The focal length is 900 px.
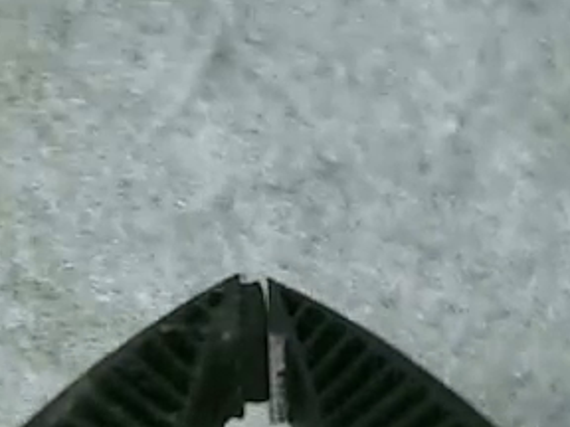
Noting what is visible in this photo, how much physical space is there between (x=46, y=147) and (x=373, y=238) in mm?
80

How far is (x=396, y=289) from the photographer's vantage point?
0.22 meters

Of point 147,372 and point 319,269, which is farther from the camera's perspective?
point 319,269

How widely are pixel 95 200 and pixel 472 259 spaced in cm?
9.2

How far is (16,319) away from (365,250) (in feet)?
0.29

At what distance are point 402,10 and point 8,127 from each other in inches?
3.67

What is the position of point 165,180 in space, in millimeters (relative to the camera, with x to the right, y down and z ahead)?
(-28, -8, 213)

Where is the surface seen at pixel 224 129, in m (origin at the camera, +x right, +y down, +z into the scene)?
(-0.014, -0.019, 0.207)

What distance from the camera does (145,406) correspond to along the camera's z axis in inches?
4.11

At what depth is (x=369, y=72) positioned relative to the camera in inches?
7.86

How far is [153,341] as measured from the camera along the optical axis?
0.379 feet

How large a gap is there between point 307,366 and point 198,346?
0.046ft

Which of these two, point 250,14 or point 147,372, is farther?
point 250,14

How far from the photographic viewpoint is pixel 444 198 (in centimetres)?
21.2

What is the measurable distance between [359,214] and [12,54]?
0.09 metres

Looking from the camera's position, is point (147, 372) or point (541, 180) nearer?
point (147, 372)

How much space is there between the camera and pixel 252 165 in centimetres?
21.0

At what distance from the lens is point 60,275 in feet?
0.74

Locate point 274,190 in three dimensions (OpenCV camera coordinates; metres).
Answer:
(-0.003, -0.005, 0.213)

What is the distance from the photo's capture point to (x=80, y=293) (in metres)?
0.23

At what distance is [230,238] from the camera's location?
21.8 centimetres
